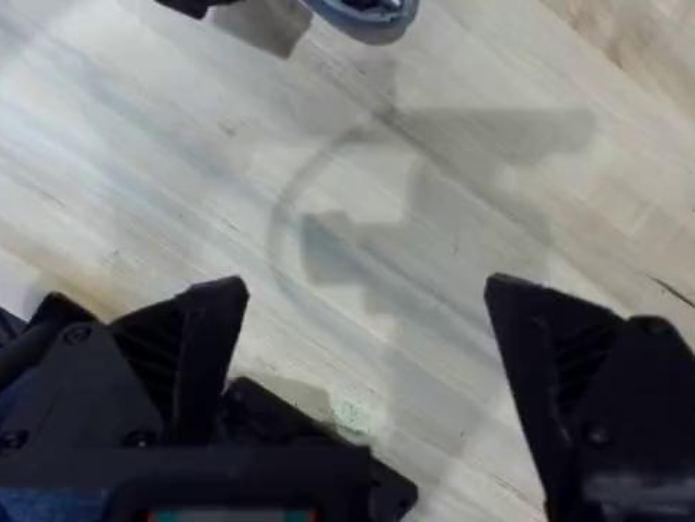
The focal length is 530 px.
Prompt: How far is the surface at (414, 261) from where the picture was taken?
Response: 43.3 centimeters

Prompt: Would you say the surface at (645, 390) sits under 8 centimeters away from the camera? (yes/no)
Response: no

Prompt: please estimate depth for the surface at (78, 254)
Response: 44.3 centimeters

Prompt: Distance of the surface at (398, 474) from camera < 25 centimeters? (yes/no)
Response: no

Prompt: Is the surface at (663, 177) out past 70 centimeters from the camera? (yes/no)
Response: no

Prompt: the depth at the surface at (674, 390)?
Response: 11.3 centimeters

Prompt: what is distance of the surface at (213, 48) to the camera
Response: 39.6 centimeters

Prompt: need distance the surface at (663, 177) to the surface at (213, 48)
Response: 36.0 centimeters

